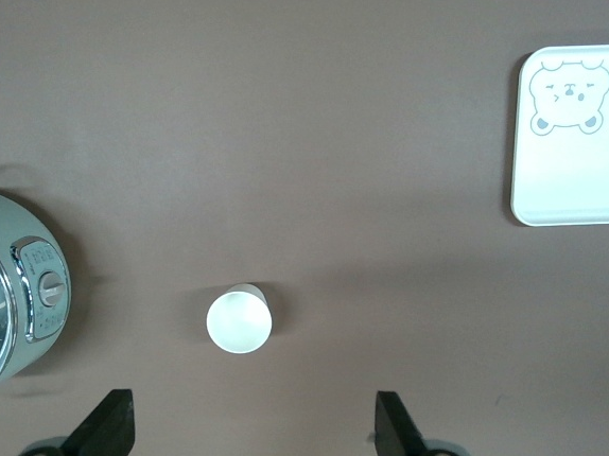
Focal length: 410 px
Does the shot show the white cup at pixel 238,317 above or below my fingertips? The white cup at pixel 238,317 appears above the fingertips in the shot.
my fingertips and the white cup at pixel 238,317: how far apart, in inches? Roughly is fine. Distance is 13 in.
